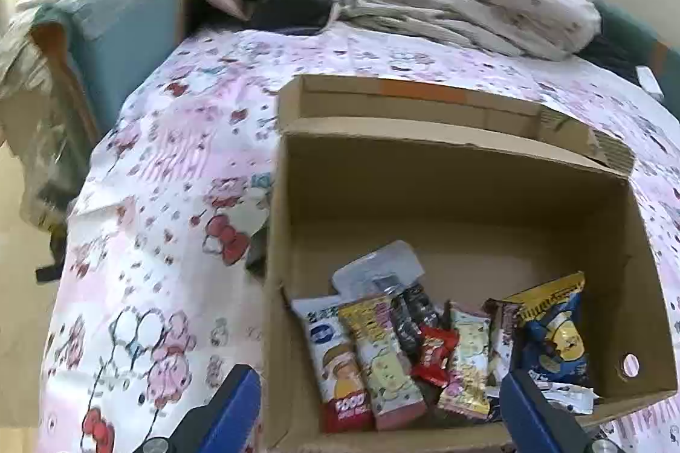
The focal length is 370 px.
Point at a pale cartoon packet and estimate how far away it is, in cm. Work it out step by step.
Position in the image: (395, 395)
Edges: (363, 368), (404, 354)
Apparent size = sqrt((404 - 363)^2 + (368 - 354)^2) = 43 px
Real size: about 3.0 cm
Depth = focal length * real size / apparent size = 370 * 3.0 / 43 = 25.8 cm
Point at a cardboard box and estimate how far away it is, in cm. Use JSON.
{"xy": [505, 193], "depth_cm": 28.5}
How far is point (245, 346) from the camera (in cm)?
27.6
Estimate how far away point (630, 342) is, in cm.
25.8
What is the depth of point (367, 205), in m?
0.295
